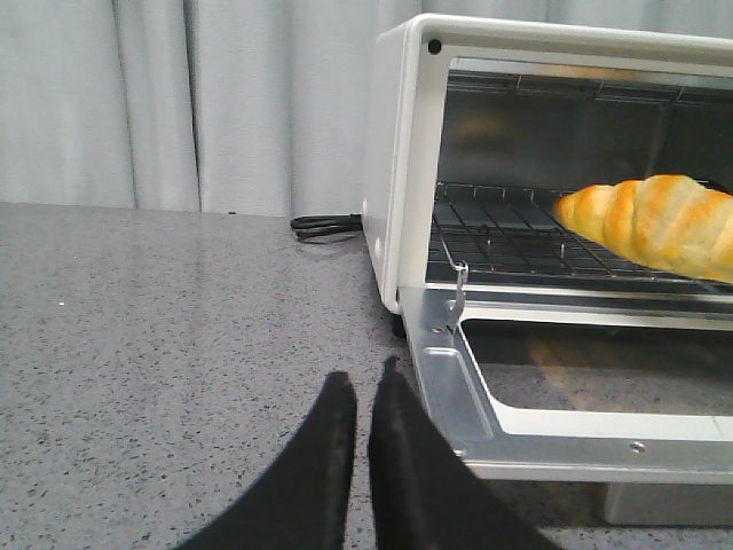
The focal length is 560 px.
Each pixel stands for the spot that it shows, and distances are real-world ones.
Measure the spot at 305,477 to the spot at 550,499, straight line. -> 21.1 cm
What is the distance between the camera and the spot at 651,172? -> 56.4 cm
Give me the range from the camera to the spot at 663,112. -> 53.6 cm
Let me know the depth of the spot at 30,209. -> 62.6 cm
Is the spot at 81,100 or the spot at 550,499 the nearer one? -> the spot at 550,499
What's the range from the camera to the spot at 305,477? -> 7.4 cm
